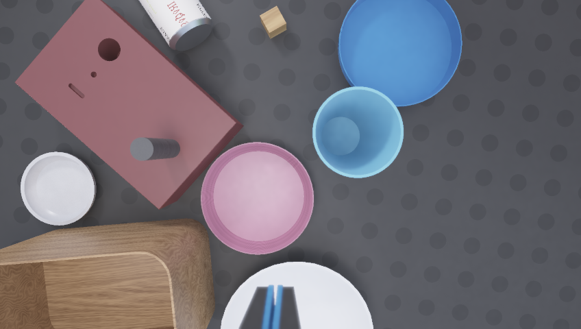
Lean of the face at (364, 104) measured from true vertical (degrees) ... 8
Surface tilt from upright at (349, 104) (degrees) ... 8
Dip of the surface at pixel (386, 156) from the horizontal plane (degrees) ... 85
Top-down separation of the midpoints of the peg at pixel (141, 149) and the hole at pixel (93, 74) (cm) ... 10.5
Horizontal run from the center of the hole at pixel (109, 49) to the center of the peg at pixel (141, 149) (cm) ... 11.4
